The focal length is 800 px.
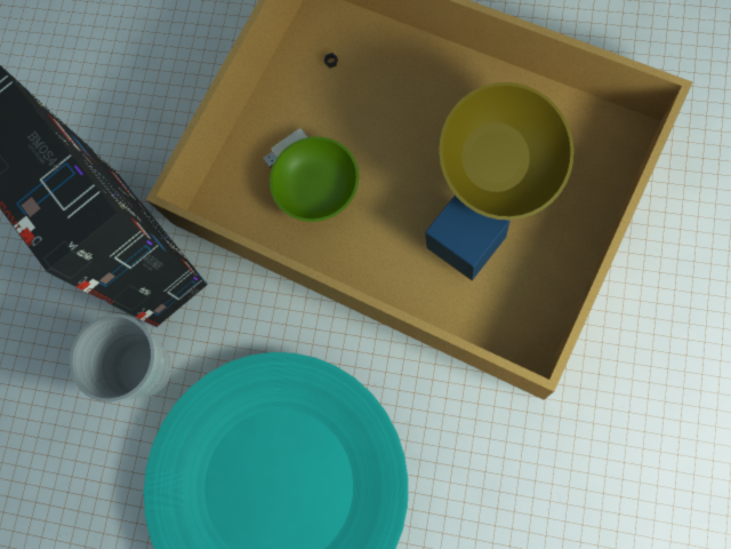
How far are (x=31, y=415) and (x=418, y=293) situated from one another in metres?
0.395

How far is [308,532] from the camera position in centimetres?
71.2

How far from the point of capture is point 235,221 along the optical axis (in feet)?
2.601

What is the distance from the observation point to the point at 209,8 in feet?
2.818

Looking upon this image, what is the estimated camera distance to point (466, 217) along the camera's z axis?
714 mm

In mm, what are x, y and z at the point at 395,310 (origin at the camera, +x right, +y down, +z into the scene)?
(26, 31, 681)

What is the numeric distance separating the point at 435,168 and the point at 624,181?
7.04 inches

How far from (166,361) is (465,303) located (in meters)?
0.285

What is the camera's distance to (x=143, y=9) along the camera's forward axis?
86.7cm

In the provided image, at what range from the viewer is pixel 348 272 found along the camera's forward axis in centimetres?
76.8

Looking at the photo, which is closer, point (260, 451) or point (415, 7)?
point (260, 451)

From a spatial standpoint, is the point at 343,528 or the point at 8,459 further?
the point at 8,459

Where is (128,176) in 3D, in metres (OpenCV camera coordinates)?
(-0.246, -0.101, 0.820)

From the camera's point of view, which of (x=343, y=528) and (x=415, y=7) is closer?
(x=343, y=528)

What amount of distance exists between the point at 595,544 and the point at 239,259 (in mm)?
418

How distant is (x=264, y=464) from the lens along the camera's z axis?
0.731 meters

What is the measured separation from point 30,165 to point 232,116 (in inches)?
10.31

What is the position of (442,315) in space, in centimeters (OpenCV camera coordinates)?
(7.2, 3.8, 74.9)

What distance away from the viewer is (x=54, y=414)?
2.514 ft

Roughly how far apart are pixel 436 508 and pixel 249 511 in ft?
0.556

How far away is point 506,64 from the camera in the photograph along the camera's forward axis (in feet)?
2.638
